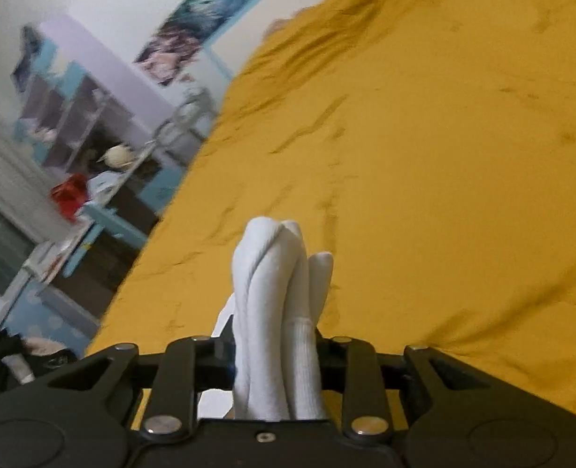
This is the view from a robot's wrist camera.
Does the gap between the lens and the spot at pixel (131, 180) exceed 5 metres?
No.

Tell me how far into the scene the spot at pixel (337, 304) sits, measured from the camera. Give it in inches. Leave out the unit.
14.3

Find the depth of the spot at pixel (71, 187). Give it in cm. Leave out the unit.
219.0

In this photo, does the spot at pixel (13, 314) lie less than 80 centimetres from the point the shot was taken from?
No.

